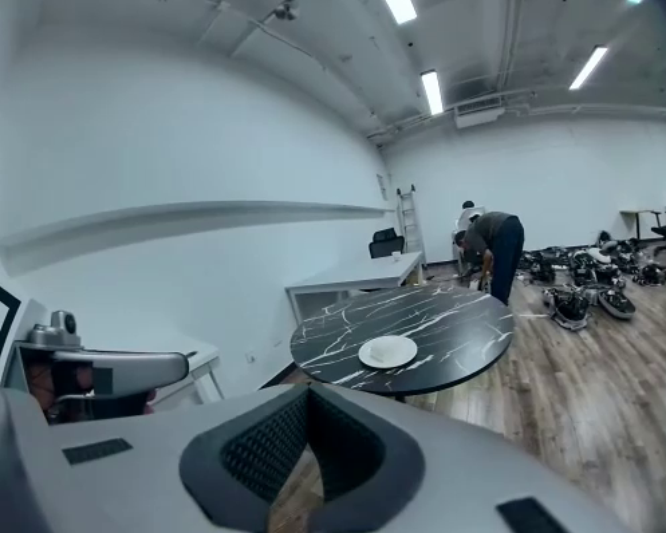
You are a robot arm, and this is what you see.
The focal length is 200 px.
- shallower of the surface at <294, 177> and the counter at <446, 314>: counter at <446, 314>
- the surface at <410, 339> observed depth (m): 0.56
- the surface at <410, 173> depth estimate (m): 4.38
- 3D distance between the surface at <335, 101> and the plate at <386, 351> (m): 3.52
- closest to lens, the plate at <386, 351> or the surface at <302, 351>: plate at <386, 351>
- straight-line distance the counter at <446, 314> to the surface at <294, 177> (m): 1.74
